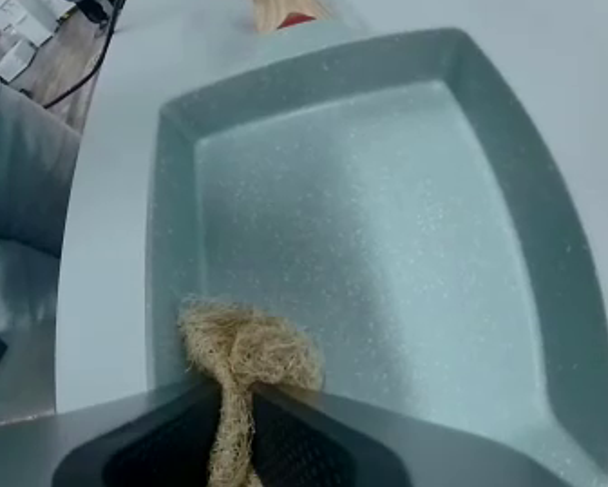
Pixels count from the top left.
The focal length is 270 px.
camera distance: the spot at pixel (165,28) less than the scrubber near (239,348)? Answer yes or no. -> no
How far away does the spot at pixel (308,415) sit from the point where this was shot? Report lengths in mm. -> That's 73 mm.
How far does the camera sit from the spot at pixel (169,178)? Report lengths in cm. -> Roughly 12.5 cm.
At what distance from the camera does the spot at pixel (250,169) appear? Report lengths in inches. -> Approximately 5.6 in.
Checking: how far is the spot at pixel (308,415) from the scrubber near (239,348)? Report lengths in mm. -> 47 mm
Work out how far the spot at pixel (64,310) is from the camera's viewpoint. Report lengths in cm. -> About 13.6 cm from the camera.
